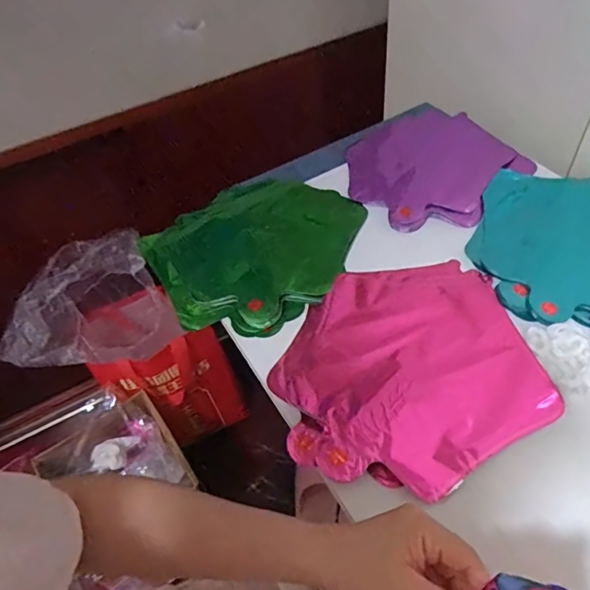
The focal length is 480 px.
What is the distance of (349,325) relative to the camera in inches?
19.66

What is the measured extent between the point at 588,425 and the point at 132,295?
0.888 m

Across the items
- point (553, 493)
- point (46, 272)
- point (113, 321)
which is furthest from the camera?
point (113, 321)

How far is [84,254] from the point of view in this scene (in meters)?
0.930

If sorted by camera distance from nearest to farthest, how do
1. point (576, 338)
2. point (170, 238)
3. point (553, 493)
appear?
point (553, 493), point (576, 338), point (170, 238)

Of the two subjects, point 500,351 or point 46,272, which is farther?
point 46,272

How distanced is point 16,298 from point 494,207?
85.7 centimetres

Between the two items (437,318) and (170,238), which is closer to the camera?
(437,318)

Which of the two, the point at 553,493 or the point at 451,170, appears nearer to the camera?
the point at 553,493

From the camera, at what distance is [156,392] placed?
1.029 meters

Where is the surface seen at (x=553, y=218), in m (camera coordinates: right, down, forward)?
(0.313, -0.092, 0.579)

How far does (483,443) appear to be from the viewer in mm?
410

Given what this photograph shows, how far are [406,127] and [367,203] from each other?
204 millimetres

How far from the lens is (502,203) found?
602mm

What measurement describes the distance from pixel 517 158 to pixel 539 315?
280mm

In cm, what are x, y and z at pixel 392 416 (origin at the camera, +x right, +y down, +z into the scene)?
(8.6, 10.7, 42.2)

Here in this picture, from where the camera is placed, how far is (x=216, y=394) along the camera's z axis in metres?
1.108

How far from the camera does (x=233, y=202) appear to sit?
655mm

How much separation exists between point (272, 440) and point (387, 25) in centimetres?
100.0

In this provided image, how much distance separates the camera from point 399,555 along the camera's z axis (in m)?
0.302

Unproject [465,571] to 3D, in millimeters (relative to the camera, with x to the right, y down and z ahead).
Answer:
(106, 172, 297)

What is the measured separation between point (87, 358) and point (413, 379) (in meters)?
0.737

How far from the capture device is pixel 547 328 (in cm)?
47.8
